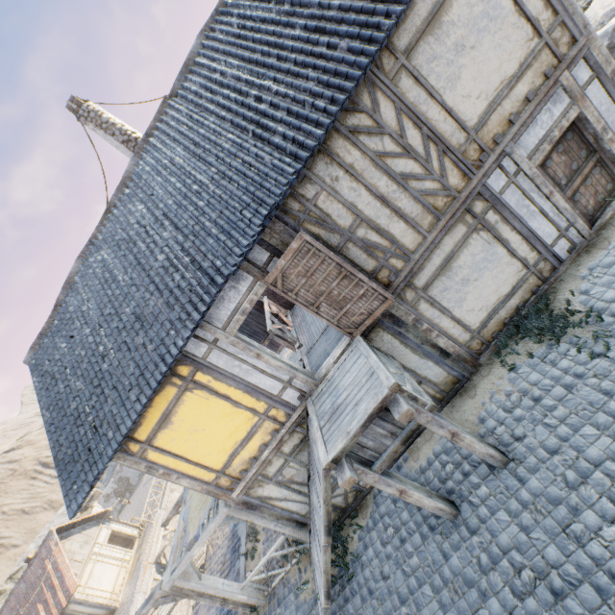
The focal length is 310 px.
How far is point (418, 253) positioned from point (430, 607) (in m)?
6.40

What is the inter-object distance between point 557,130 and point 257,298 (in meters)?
6.37

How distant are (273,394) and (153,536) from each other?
74.4 feet

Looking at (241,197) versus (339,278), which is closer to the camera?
(241,197)

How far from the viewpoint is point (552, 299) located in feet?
21.5

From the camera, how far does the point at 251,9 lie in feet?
19.8

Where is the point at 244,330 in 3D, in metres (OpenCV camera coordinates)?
(-2.46, 0.88, 12.02)

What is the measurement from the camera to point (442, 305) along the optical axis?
6508mm

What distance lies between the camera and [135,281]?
20.7 feet

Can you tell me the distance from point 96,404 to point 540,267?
969 centimetres

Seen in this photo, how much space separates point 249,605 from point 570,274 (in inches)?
482

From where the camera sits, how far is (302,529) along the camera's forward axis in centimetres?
820

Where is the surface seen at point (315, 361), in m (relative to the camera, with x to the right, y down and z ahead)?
(0.20, 1.34, 7.60)

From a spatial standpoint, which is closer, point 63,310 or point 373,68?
point 373,68

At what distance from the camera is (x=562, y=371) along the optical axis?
566 centimetres

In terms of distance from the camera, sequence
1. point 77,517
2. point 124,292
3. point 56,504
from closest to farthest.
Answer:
point 124,292 < point 77,517 < point 56,504

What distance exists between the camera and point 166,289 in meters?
5.75

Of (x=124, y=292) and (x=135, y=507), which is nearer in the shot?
(x=124, y=292)

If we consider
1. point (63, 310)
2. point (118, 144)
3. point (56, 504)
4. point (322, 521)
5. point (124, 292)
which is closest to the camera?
point (322, 521)

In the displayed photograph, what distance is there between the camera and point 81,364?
269 inches

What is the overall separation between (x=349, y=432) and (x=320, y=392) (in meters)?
1.55

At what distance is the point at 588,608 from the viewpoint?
3973mm

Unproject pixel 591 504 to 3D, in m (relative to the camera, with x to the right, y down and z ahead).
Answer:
(4.10, 2.85, 4.44)
